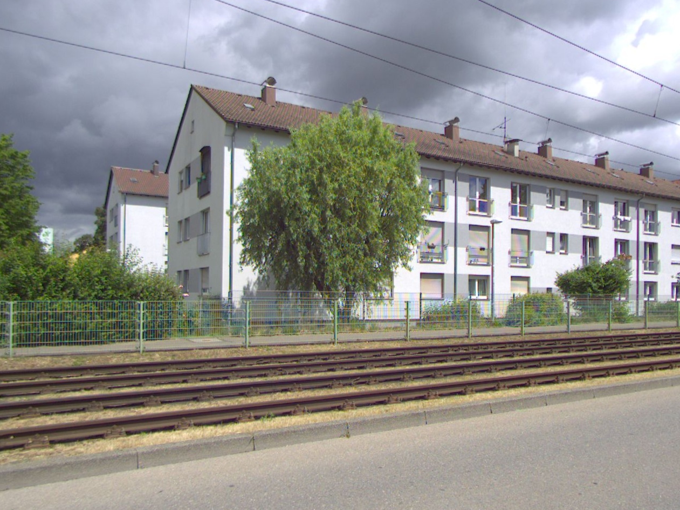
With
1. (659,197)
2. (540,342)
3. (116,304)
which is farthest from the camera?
(659,197)

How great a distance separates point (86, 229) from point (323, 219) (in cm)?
6045

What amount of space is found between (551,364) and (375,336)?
16.5 ft

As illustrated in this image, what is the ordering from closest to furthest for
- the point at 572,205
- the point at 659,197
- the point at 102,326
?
the point at 102,326 < the point at 572,205 < the point at 659,197

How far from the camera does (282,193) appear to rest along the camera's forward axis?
721 inches

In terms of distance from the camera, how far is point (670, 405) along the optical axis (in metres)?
6.70

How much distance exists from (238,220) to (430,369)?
1138 cm

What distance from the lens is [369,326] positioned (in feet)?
58.7

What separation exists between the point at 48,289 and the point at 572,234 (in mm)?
32163

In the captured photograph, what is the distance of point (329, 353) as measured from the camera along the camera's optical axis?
1242 cm

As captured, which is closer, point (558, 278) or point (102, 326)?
point (102, 326)

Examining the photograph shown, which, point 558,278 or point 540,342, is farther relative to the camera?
point 558,278

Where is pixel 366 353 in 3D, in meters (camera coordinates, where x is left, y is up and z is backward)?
(-0.61, -2.22, -12.36)

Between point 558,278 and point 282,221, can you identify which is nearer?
point 282,221

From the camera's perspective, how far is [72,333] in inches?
504

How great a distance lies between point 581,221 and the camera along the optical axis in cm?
3605

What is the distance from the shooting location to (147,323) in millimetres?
13814

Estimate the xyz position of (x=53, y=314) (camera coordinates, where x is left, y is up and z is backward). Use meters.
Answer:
(6.95, -1.39, -12.55)

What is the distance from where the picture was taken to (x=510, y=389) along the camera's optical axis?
752 cm

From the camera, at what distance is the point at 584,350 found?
12680 mm

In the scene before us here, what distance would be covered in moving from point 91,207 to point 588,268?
6231 cm

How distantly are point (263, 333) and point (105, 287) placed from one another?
4.32 m

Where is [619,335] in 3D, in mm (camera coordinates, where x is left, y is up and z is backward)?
(-9381, -2591, -18081)
